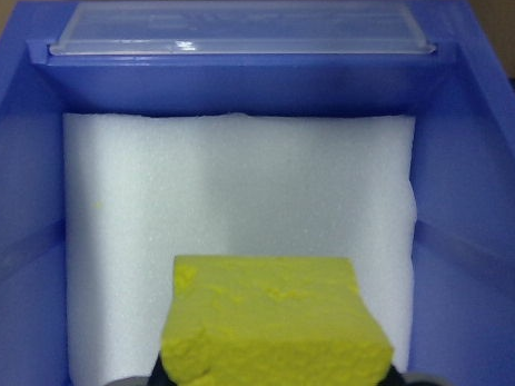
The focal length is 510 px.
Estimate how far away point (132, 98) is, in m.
0.245
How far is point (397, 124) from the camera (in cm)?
25.3
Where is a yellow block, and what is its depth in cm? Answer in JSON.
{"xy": [274, 344], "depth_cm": 13.5}
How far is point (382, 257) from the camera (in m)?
0.256
